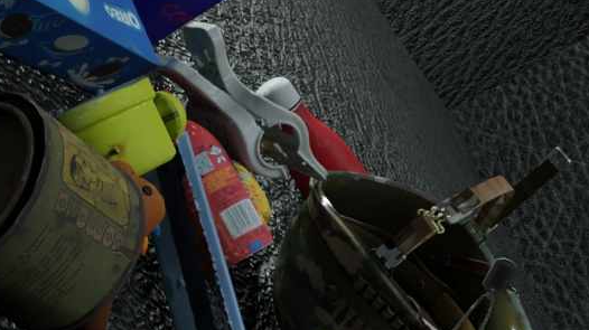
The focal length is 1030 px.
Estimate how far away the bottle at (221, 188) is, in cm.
75.4
